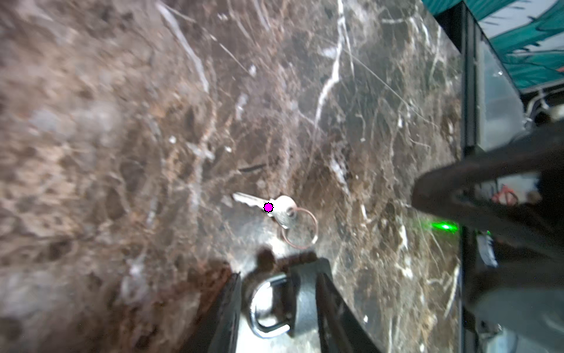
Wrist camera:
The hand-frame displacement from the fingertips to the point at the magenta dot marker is 0.3 centimetres to the left, 2.1 centimetres up and 2.8 centimetres forward.
